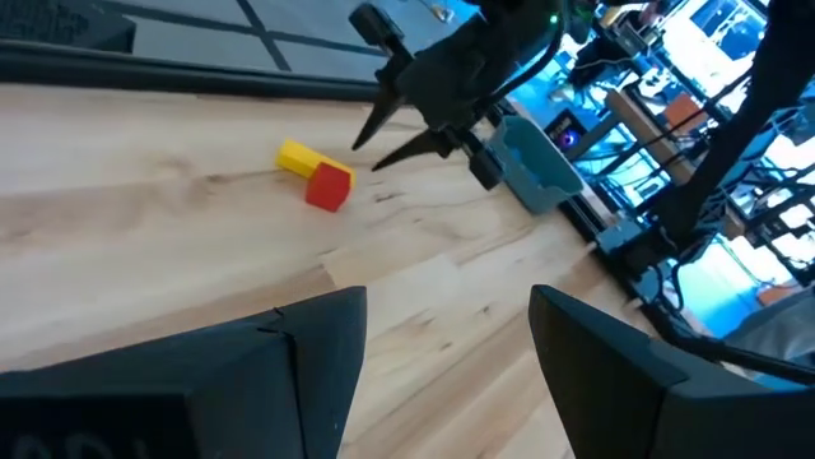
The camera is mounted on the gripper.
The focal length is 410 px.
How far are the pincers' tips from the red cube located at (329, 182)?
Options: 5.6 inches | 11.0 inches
11.0 inches
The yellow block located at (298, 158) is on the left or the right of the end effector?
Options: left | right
left
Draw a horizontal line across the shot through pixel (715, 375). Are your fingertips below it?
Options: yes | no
no
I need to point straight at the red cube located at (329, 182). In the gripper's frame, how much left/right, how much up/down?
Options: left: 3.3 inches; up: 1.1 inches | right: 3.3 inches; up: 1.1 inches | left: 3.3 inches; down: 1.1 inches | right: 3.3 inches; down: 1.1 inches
left: 3.3 inches; down: 1.1 inches
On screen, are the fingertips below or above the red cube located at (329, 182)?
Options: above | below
below
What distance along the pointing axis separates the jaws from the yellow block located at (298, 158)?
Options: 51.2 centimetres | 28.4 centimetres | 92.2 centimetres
28.4 centimetres
